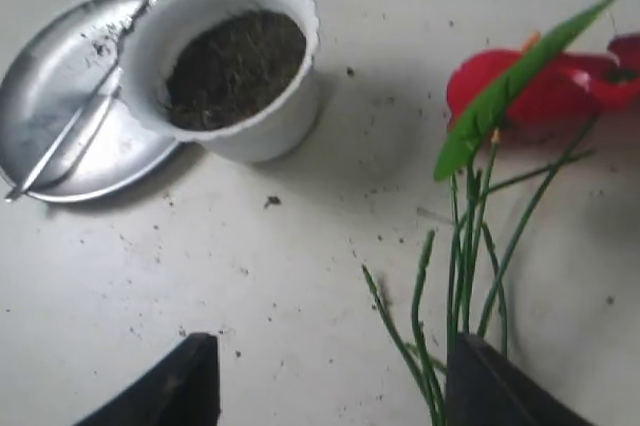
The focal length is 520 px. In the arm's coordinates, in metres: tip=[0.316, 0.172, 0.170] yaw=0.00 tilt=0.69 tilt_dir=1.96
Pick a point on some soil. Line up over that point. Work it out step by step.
Soil: pixel (230, 73)
Going straight down, the gripper lands at: (425, 375)
Gap right in the picture ~ -0.117 m
Gap up in the picture ~ 0.188 m
Picture right, in the arm's axes = (cos(yaw), sin(yaw)) = (cos(0.00), sin(0.00)) = (1.000, 0.000)
Picture up, in the arm's axes = (-sin(yaw), cos(yaw)) = (0.000, 1.000)
Move = gap right * picture right + gap up * picture up = -0.117 * (1.000, 0.000) + 0.188 * (0.000, 1.000) = (-0.117, 0.188) m
Goal = tip + move = (0.316, 0.172) + (-0.117, 0.188) = (0.199, 0.360) m
Distance to move = sqrt((-0.117)**2 + 0.188**2) = 0.221 m
Lined up already (within 0.02 m)? 0.221 >= 0.02, so no
